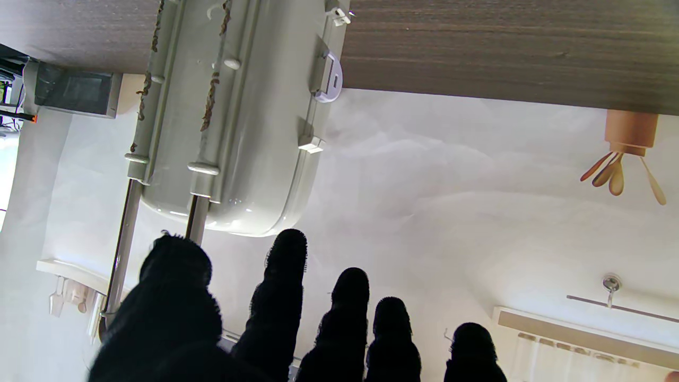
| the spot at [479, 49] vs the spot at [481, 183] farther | the spot at [481, 183] |
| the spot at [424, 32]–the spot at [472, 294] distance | 387 mm |
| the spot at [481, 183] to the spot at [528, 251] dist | 124 mm |
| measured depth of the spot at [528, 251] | 442 mm |
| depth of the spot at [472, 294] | 456 mm |
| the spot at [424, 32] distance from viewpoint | 372 mm |
